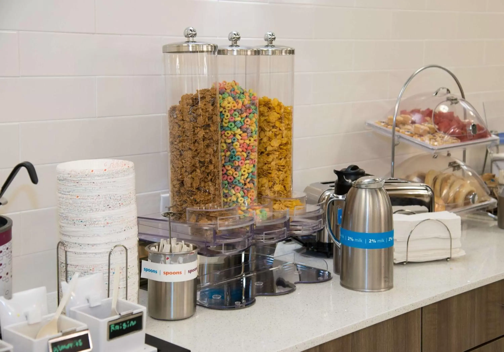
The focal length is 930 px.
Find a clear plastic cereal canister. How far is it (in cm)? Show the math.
Position in the image: (193, 123)
Endpoints: (185, 219), (190, 27)
Apparent size = √((190 - 185)² + (219 - 27)²) = 192 px
Actual size ≈ 48.2 cm
Depth = focal length × actual size / apparent size = 930 × 48.2 / 192 = 233.5 cm
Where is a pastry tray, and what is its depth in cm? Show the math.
Position in the image: (432, 147)
Endpoints: (366, 124), (498, 143)
Apparent size = √((498 - 366)² + (143 - 124)²) = 133 px
Actual size ≈ 41.4 cm
Depth = focal length × actual size / apparent size = 930 × 41.4 / 133 = 289.5 cm
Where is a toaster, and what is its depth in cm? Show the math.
Position in the image: (391, 186)
Endpoints: (307, 202), (433, 192)
Apparent size = √((433 - 307)² + (202 - 192)²) = 126 px
Actual size ≈ 36.7 cm
Depth = focal length × actual size / apparent size = 930 × 36.7 / 126 = 270.9 cm
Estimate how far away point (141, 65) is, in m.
2.477
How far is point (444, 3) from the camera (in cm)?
322.6
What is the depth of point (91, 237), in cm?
205.1
